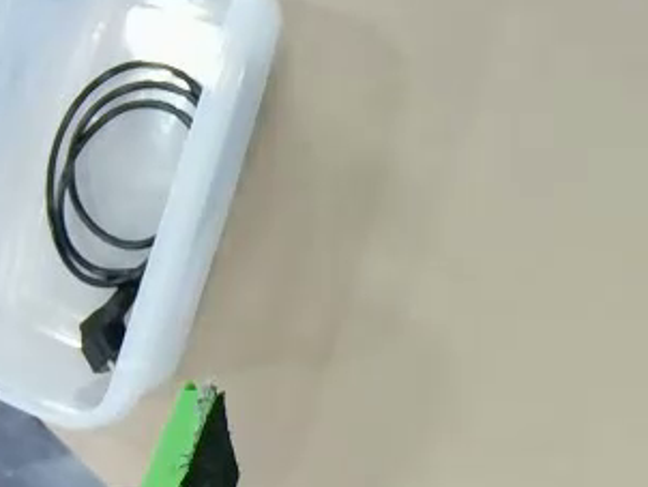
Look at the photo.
Prompt: Work out how far the boxed coil at (61, 185) is from the point at (185, 61). I need it in mm.
Response: Estimated: 132 millimetres.

Prompt: Say the depth of the point at (554, 215). I need it in mm.
Response: About 495 millimetres.

Prompt: how far away is the boxed coil at (61, 185) from the camera in this shot
I need it in mm.
Response: Depth: 565 millimetres.

Prompt: What's the depth of the point at (335, 78) in this frame in mm?
Response: Looks like 542 millimetres.

Prompt: Given the point at (187, 376) and the point at (608, 367), return the one farther from the camera.
Response: The point at (187, 376), by depth.

Prompt: Find the real distance, not the image one, between the point at (395, 254) and the point at (335, 78). I need it in mm.
Response: Around 132 millimetres.

Prompt: depth from camera for the point at (395, 254)
I need it in mm.
Response: Close to 521 millimetres.

Prompt: What's the distance to the point at (48, 86) from the camera position in mm?
Response: About 581 millimetres.

